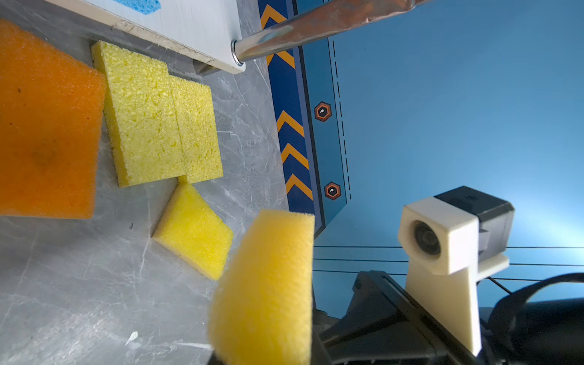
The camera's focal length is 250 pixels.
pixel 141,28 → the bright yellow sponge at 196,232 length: 20 centimetres.
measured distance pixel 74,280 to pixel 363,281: 23 centimetres.
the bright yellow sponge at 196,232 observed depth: 29 centimetres.
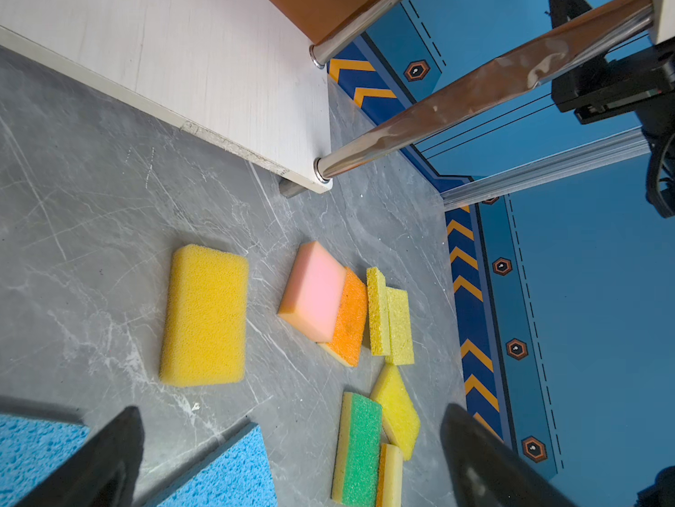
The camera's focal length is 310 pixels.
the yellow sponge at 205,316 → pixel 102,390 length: 9 centimetres.
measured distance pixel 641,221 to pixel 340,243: 69 centimetres.
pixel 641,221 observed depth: 76 centimetres.
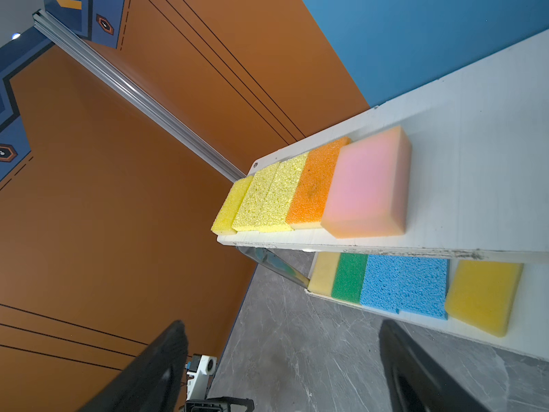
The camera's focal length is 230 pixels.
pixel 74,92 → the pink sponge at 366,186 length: 89 centimetres.
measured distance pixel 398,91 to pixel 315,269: 42 centimetres.
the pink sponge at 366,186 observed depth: 21 centimetres.
